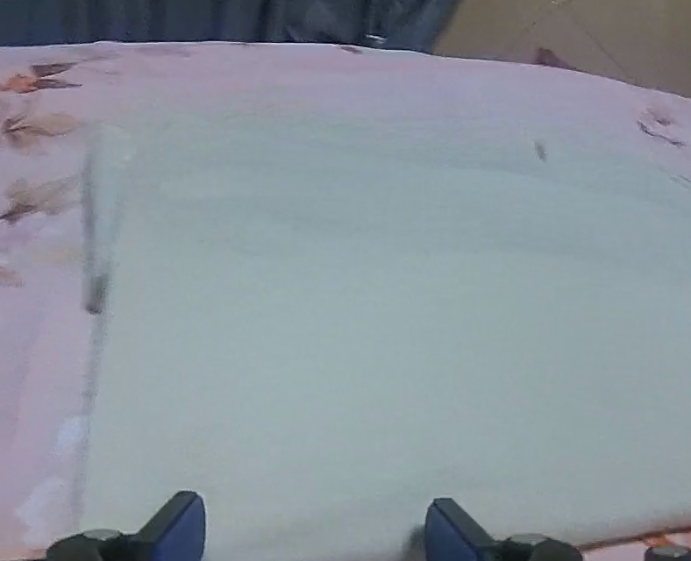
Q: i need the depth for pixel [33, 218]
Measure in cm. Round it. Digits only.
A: 26
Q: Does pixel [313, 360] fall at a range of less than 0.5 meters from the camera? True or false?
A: True
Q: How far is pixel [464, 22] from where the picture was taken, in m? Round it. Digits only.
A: 1.64
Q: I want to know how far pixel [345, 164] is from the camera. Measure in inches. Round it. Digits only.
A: 13
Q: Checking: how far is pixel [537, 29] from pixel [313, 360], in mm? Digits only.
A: 1750
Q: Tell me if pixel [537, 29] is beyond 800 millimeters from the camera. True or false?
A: True
